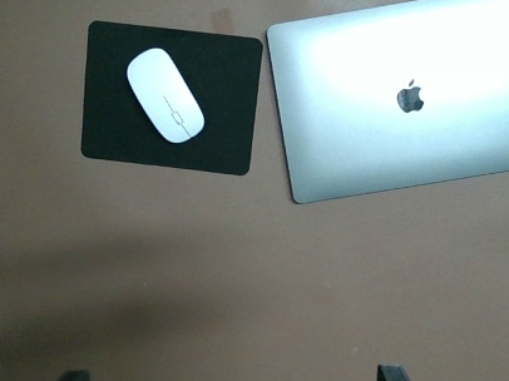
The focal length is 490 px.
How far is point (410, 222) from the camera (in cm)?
59.5
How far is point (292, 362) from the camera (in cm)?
62.4
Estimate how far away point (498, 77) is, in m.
0.562
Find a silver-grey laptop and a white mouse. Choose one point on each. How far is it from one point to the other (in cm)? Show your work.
Silver-grey laptop: pixel (418, 92), depth ≈ 56.7 cm
White mouse: pixel (167, 100), depth ≈ 56.2 cm
Offset in the image plane ≈ 29.2 cm
Depth offset = 56.7 - 56.2 = 0.5 cm
Straight-line distance = √(offset in the image plane² + depth offset²) = √(29.2² + 0.5²) = 29.2 cm
